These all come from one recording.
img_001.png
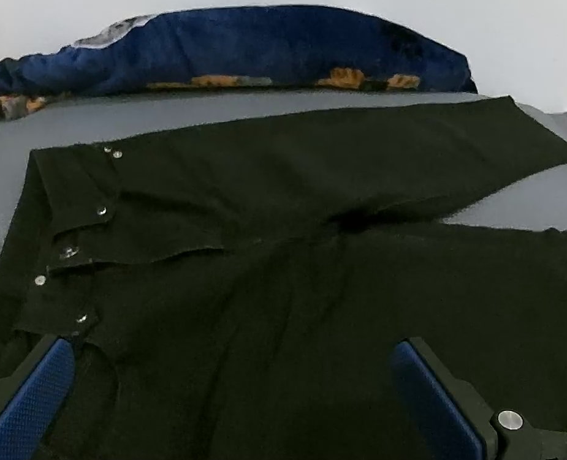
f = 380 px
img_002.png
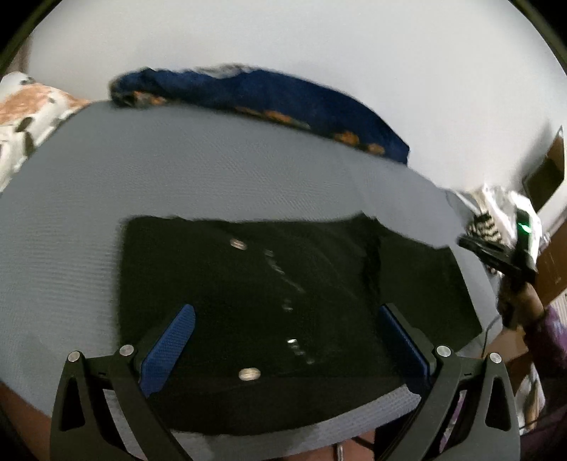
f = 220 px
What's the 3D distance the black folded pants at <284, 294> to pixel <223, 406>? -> approx. 111 millimetres
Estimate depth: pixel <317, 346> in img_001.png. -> approx. 224 millimetres
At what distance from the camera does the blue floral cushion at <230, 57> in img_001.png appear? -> approx. 485 millimetres
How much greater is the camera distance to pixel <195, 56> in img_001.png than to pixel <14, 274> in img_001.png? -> approx. 259 millimetres
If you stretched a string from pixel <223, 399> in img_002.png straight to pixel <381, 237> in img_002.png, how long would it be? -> approx. 280 millimetres
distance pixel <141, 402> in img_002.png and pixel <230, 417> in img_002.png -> approx. 114 millimetres
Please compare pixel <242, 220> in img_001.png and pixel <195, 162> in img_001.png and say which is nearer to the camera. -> pixel <242, 220> in img_001.png
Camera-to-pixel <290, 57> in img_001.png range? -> approx. 501 millimetres
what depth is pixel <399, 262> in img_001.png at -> approx. 274 millimetres
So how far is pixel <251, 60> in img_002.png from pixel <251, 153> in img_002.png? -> approx. 308 millimetres
